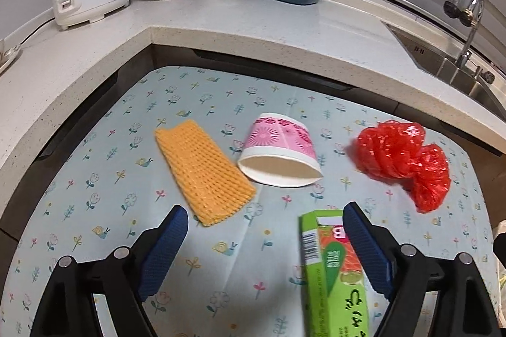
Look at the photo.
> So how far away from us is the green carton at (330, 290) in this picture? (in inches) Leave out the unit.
5.9
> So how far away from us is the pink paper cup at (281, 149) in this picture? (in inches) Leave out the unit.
8.9
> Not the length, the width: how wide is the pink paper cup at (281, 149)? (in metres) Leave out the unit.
0.087
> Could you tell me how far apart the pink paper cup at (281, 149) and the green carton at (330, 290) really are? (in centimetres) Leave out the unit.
14.2
